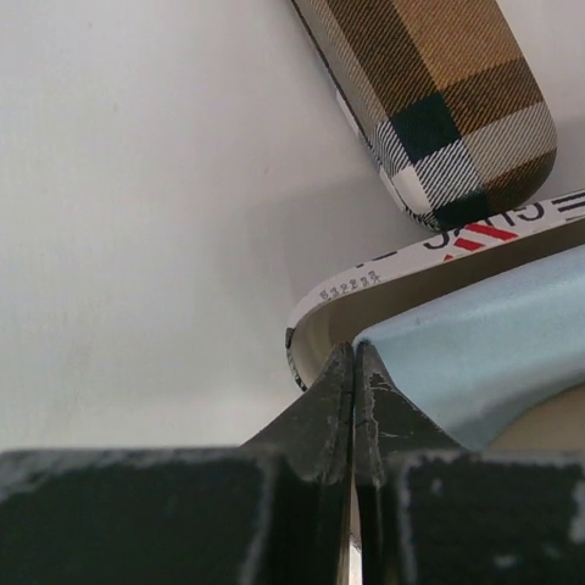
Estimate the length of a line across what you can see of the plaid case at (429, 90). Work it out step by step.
Real span: about 6.2 cm
Endpoints: (353, 129), (518, 46)
Span in pixels = sqrt((518 - 353)^2 + (129 - 46)^2) = 185 px
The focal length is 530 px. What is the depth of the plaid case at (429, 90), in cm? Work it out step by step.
Distance from the camera = focal length * real span / span in pixels = 530 * 6.2 / 185 = 17.8 cm
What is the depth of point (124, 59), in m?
0.197
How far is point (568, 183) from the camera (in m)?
0.207
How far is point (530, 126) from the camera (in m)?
0.175
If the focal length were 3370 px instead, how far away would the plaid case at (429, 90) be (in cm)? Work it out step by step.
Distance from the camera = focal length * real span / span in pixels = 3370 * 6.2 / 185 = 112.9 cm
